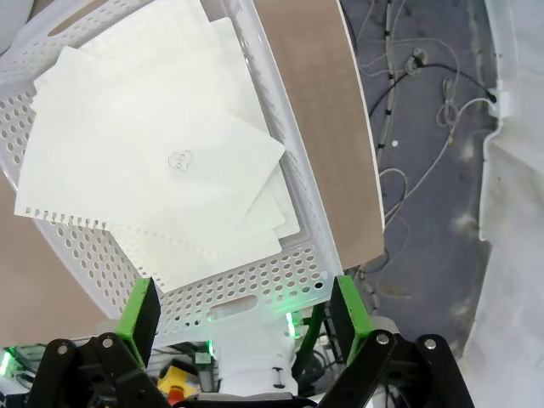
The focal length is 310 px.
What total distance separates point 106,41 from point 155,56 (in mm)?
46

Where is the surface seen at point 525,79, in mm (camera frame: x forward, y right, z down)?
(841, 1002, -521)

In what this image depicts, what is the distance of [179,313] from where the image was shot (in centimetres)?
29.3

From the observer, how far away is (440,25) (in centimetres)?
98.5

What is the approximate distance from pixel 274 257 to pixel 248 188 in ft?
0.269

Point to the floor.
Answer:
[450,212]

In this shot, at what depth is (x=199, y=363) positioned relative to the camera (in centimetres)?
57.5

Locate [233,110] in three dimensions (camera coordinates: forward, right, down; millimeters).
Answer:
(240, -32, -82)

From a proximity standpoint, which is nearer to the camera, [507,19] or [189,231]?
[189,231]

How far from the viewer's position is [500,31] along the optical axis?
0.859 meters

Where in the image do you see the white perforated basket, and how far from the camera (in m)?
(280, 272), 0.295 m

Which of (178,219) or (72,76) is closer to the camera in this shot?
(72,76)

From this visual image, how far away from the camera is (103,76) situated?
210 millimetres

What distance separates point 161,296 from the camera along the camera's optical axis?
32.4cm

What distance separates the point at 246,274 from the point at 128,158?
0.528 ft

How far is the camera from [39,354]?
1.980 ft

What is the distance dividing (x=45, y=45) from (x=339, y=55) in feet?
0.769

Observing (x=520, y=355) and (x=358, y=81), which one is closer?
(x=358, y=81)

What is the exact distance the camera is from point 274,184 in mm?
278
